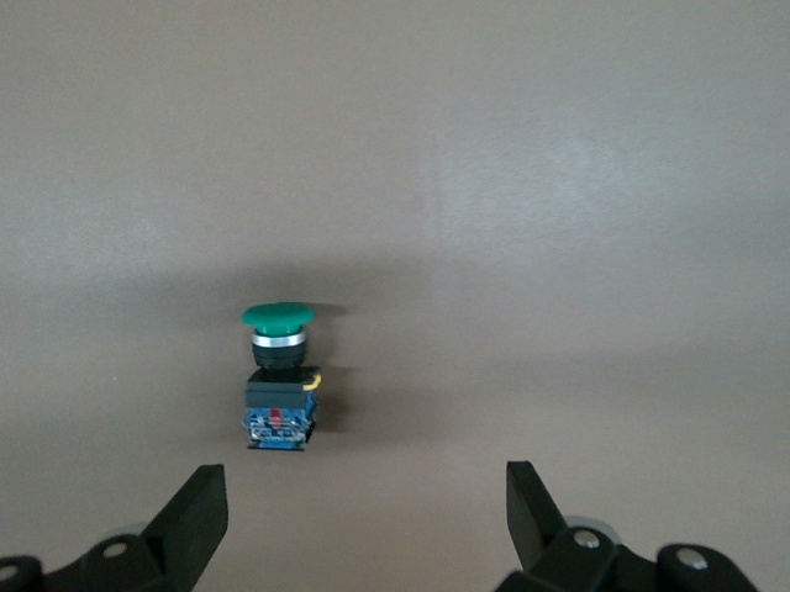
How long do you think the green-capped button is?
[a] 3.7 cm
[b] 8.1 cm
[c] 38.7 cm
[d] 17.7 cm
[a]
